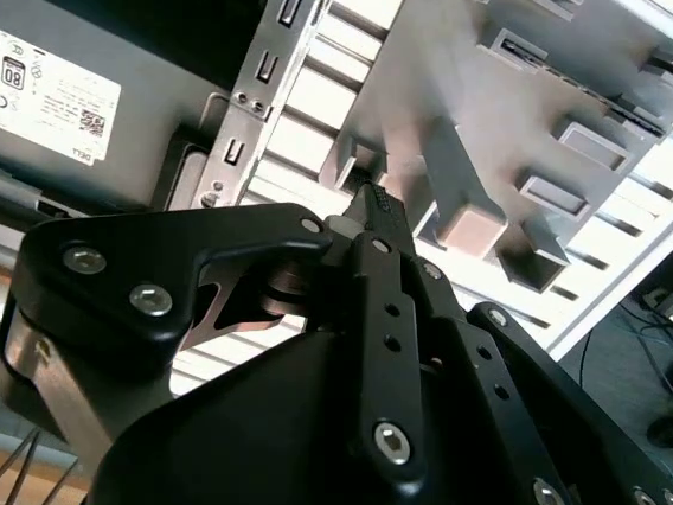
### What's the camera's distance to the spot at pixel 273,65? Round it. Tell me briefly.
About 17 centimeters from the camera.

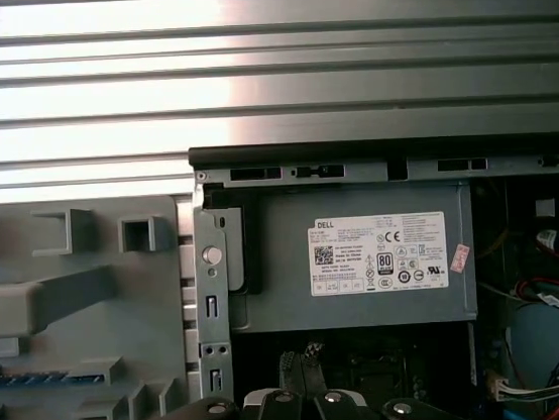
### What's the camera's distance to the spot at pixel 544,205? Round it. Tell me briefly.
About 23 centimeters from the camera.

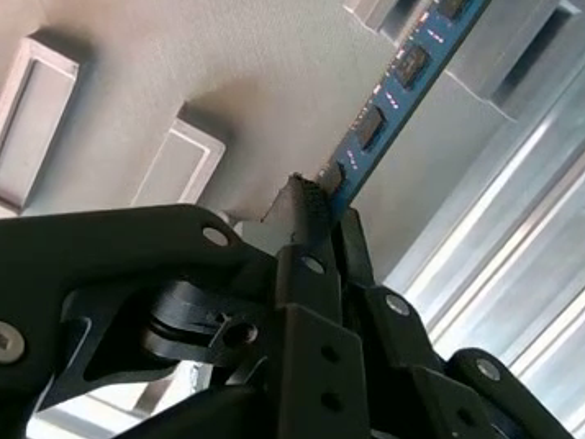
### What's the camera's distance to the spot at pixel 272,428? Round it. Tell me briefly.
About 8 centimeters from the camera.

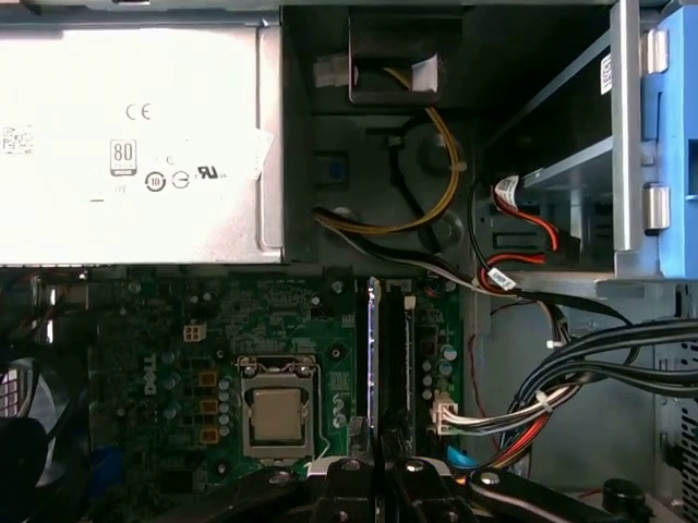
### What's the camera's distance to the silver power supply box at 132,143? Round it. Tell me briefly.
About 14 centimeters from the camera.

